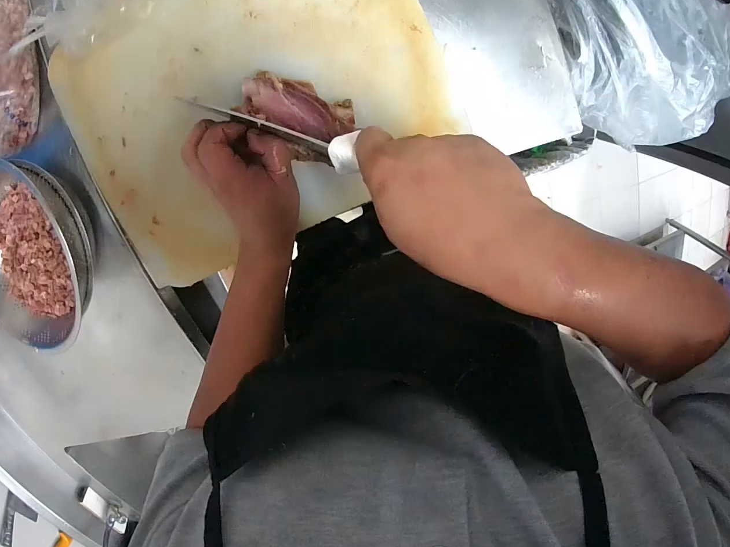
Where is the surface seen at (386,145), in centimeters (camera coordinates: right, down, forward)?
(1.3, -7.3, 19.5)

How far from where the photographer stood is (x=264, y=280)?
0.314 metres

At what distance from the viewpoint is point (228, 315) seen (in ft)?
1.057

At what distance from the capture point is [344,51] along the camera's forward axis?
11.50 inches

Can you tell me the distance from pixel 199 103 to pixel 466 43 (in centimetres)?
28.8

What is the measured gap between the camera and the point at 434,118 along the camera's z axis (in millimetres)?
332

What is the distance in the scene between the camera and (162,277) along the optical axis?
0.376 m

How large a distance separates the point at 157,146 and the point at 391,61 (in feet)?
0.812

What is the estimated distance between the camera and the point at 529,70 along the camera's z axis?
0.341m

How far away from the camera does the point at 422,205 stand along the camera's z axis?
18.4 centimetres

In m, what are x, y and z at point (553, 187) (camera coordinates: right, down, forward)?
(0.786, -0.350, 1.297)

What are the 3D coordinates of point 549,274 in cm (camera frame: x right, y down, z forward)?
(9.5, 0.1, 16.5)

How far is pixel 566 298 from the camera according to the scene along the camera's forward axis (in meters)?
0.167

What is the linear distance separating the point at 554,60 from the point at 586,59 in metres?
0.044

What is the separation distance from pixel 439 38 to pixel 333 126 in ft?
0.515

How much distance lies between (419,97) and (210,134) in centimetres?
20.1

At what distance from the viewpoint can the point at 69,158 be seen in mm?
310
